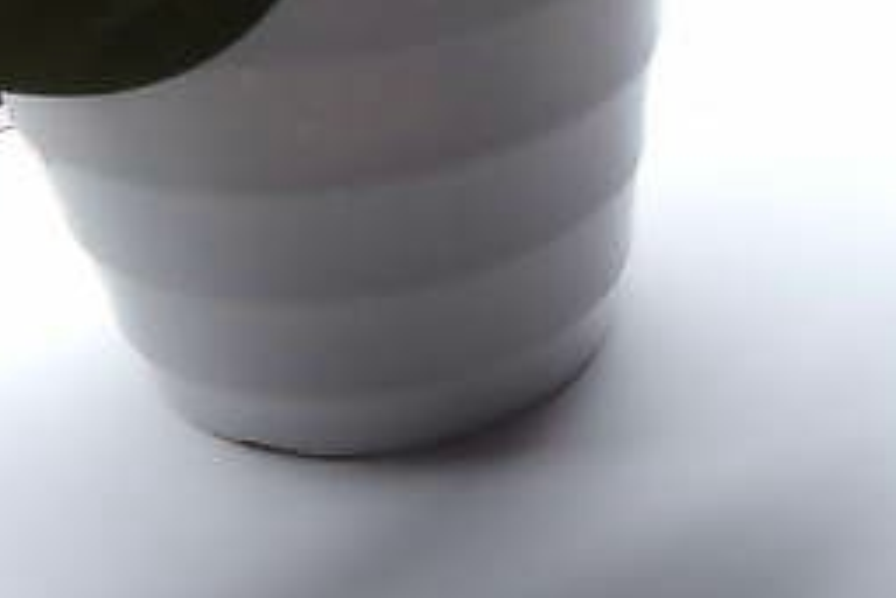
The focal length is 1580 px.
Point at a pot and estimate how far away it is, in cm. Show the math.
Position in the image: (351, 229)
Edge pixels: (93, 253), (643, 102)
Apparent size = √((643 − 93)² + (253 − 102)²) = 570 px
True size ≈ 11.5 cm
Depth = focal length × true size / apparent size = 1580 × 11.5 / 570 = 31.9 cm
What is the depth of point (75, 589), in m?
0.313
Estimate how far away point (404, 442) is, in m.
0.338
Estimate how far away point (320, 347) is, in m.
0.320
